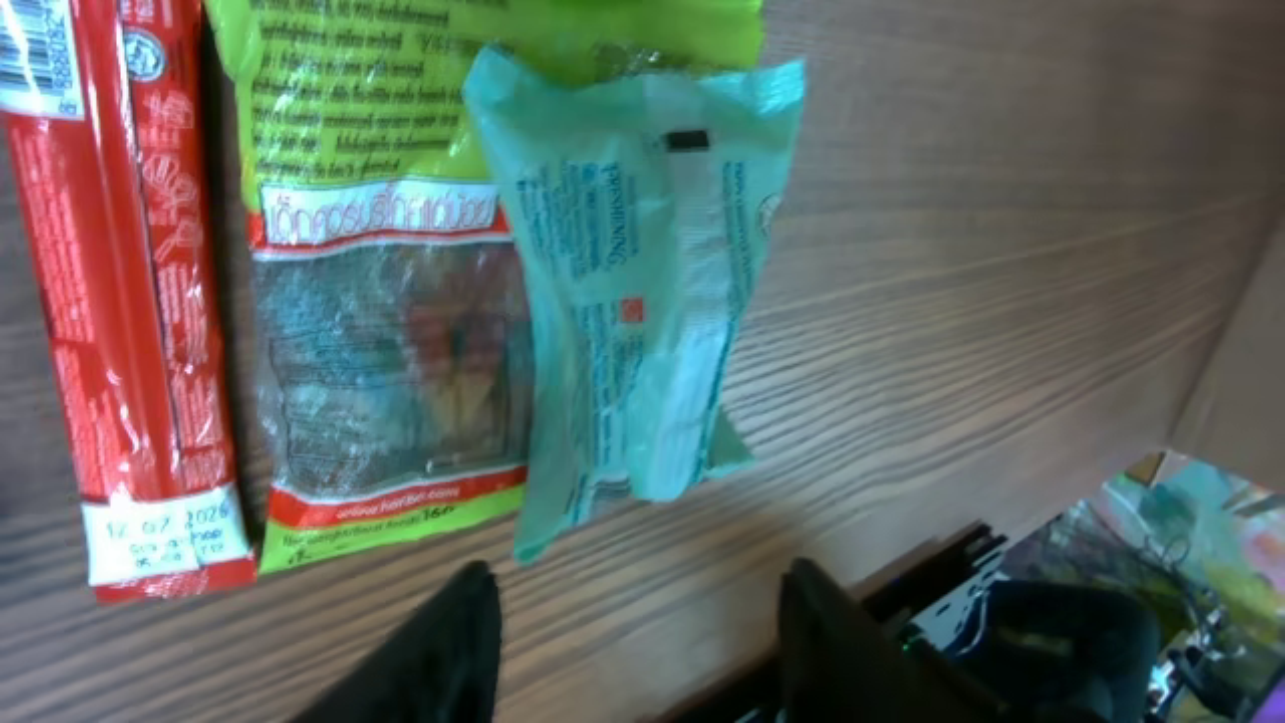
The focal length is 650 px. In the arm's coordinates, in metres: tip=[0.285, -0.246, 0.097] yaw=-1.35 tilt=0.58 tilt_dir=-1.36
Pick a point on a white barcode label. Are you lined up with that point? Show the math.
White barcode label: at (37, 41)
Going straight down, the gripper lands at: (436, 356)
Error right in the image ≈ -0.057 m
Error up in the image ≈ 0.071 m
Image right, in the arm's axes = (cos(yaw), sin(yaw)) = (cos(-1.35), sin(-1.35)) = (0.219, -0.976)
Image up, in the arm's axes = (-sin(yaw), cos(yaw)) = (0.976, 0.219)
Move = error right * image right + error up * image up = -0.057 * (0.219, -0.976) + 0.071 * (0.976, 0.219) = (0.057, 0.071) m
Target = tip + move = (0.285, -0.246) + (0.057, 0.071) = (0.342, -0.175) m
Length of the move = sqrt(0.057^2 + 0.071^2) = 0.091 m
Lined up (within 0.02 m)? 0.091 >= 0.02, so no
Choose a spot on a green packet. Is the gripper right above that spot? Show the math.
Green packet: at (639, 161)
Going straight down, the gripper lands at: (436, 356)
Error right in the image ≈ 0.038 m
Error up in the image ≈ 0.050 m
Image right, in the arm's axes = (cos(yaw), sin(yaw)) = (cos(-1.35), sin(-1.35)) = (0.219, -0.976)
Image up, in the arm's axes = (-sin(yaw), cos(yaw)) = (0.976, 0.219)
Move = error right * image right + error up * image up = 0.038 * (0.219, -0.976) + 0.050 * (0.976, 0.219) = (0.057, -0.026) m
Target = tip + move = (0.285, -0.246) + (0.057, -0.026) = (0.342, -0.272) m
Length of the move = sqrt(0.057^2 + (-0.026)^2) = 0.063 m
Lined up (within 0.02 m)? 0.063 >= 0.02, so no
